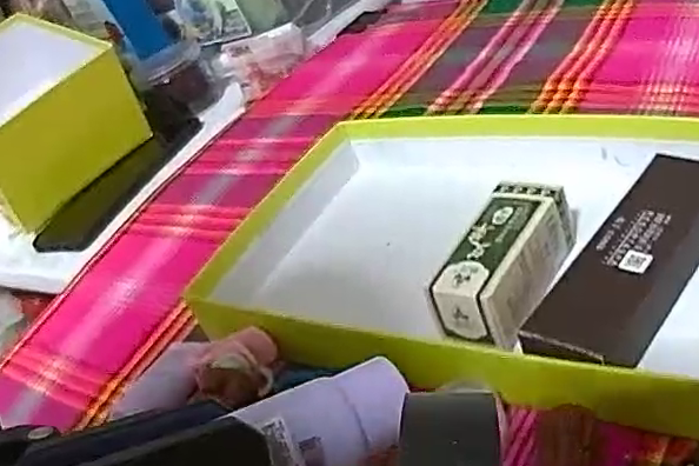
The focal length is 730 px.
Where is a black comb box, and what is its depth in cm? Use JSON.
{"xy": [630, 273], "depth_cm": 25.9}
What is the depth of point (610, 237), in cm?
27.5
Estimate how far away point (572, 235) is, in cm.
31.3
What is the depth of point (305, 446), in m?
0.169
